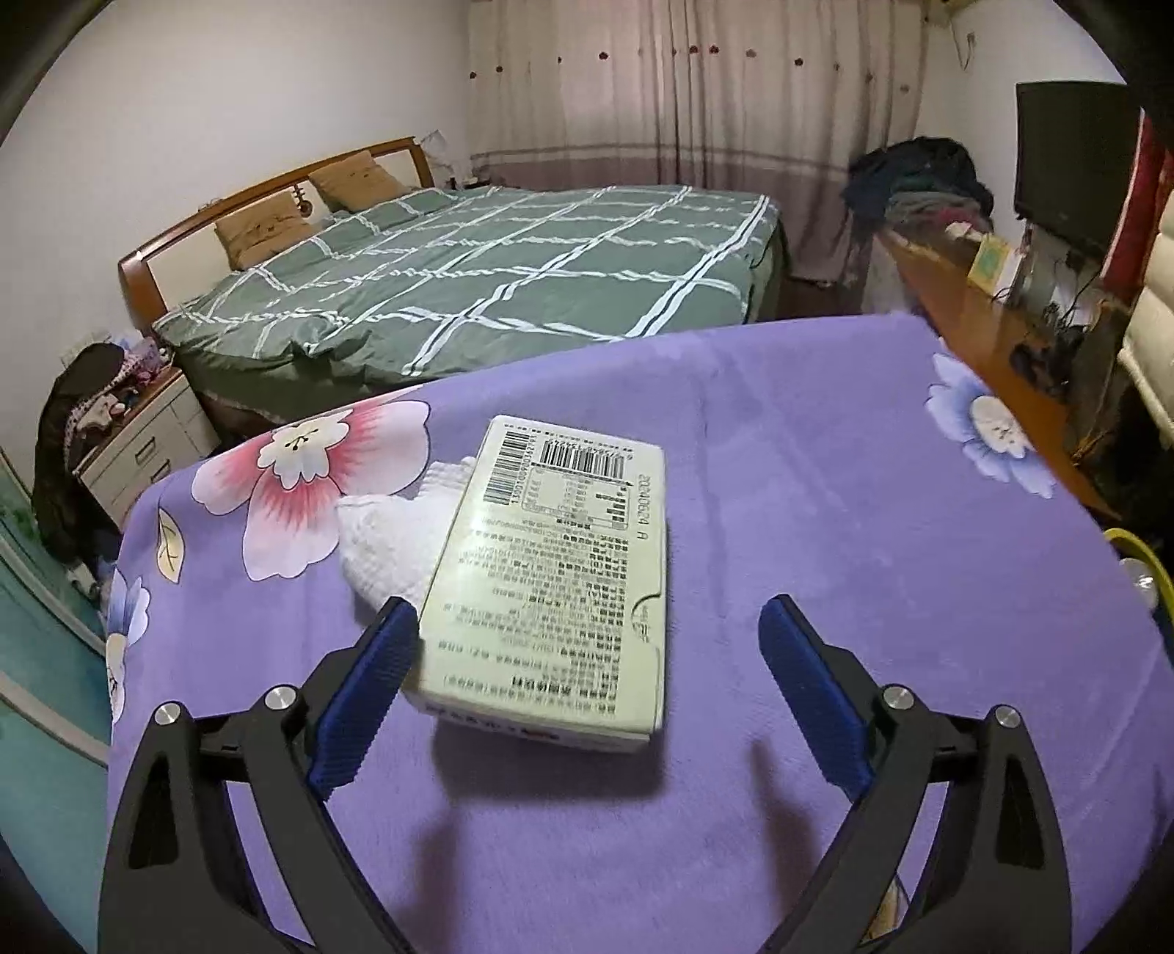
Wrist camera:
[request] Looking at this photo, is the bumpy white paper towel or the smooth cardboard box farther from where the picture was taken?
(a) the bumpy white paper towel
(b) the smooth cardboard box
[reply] (a)
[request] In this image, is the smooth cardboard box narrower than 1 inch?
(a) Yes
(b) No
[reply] (b)
